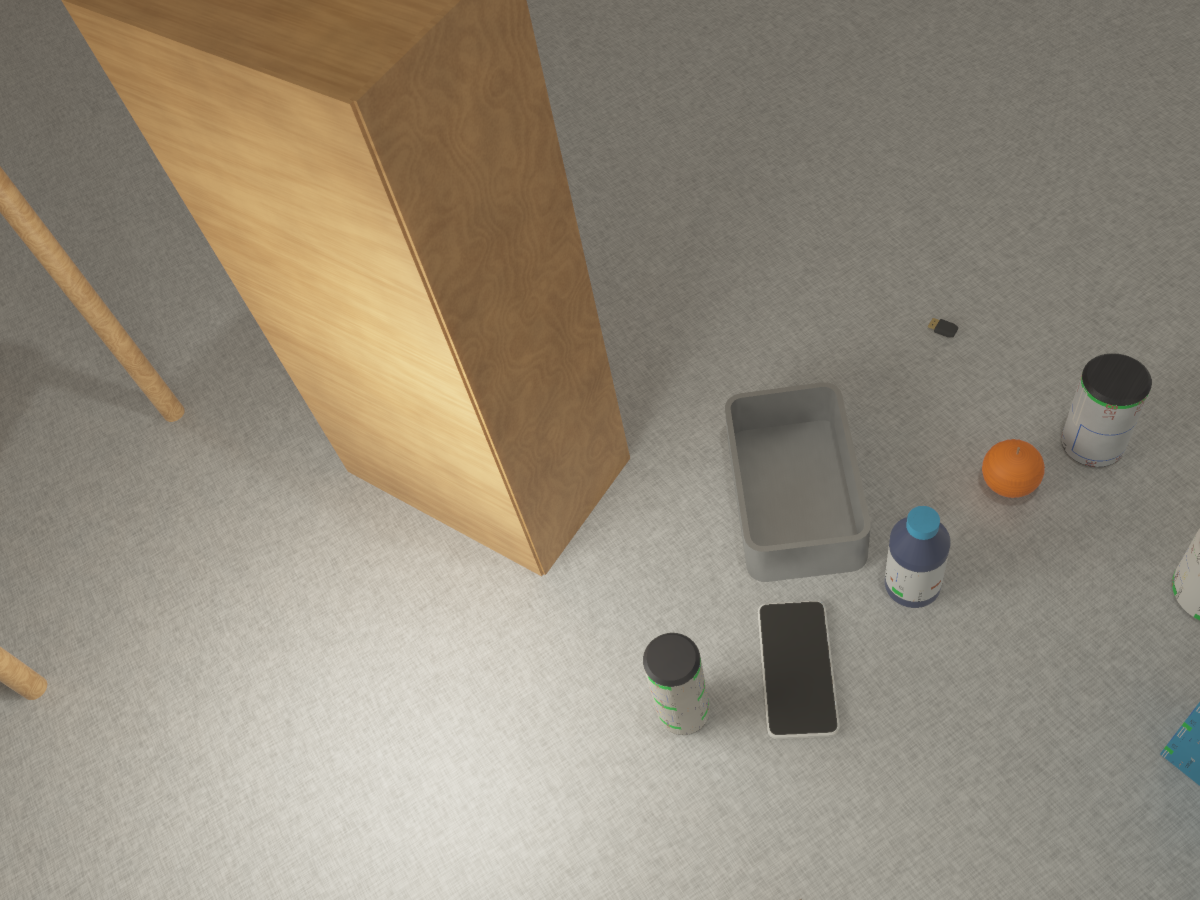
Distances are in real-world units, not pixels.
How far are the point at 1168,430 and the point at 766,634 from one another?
502mm

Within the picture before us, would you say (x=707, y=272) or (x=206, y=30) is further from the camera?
(x=707, y=272)

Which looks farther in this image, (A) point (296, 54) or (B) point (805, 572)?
(B) point (805, 572)

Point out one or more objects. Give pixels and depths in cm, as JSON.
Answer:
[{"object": "bin", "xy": [797, 483], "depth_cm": 127.8}, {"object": "can", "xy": [677, 683], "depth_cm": 103.2}]

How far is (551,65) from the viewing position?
175.8cm

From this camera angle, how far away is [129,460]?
144.3cm

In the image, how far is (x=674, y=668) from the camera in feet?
3.403

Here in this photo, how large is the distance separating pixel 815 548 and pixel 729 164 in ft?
2.125

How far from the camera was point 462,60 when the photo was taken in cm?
80.0

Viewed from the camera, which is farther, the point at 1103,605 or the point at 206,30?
the point at 1103,605

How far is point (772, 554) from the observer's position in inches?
46.06

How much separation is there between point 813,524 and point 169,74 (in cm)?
77.1

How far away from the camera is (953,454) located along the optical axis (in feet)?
4.176

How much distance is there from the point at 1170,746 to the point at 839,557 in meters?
0.345

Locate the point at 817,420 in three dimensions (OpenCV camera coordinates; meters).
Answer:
(0.251, -0.034, 1.320)

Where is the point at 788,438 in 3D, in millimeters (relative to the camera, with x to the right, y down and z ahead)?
(216, -13, 1313)

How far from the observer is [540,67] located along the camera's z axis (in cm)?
88.0

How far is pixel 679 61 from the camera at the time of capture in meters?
1.719
